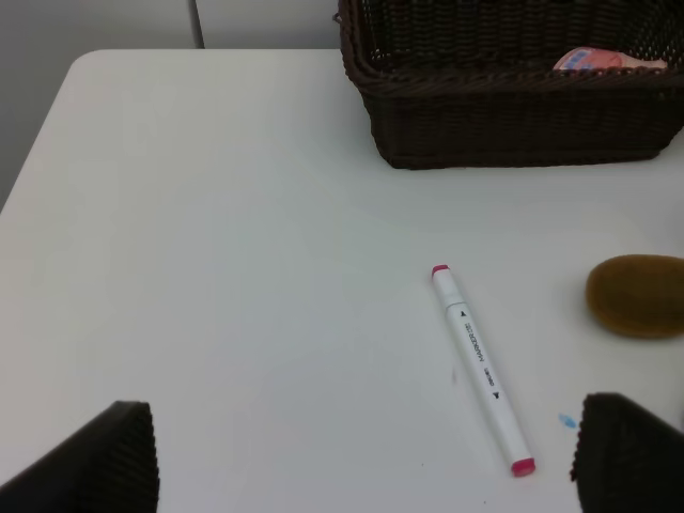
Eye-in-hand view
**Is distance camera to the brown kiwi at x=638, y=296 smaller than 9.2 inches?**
No.

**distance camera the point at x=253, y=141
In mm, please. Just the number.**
582

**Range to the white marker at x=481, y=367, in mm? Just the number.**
406

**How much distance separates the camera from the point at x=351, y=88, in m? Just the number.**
0.638

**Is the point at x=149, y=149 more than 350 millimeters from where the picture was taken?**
Yes.

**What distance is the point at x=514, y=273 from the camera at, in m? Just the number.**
0.476

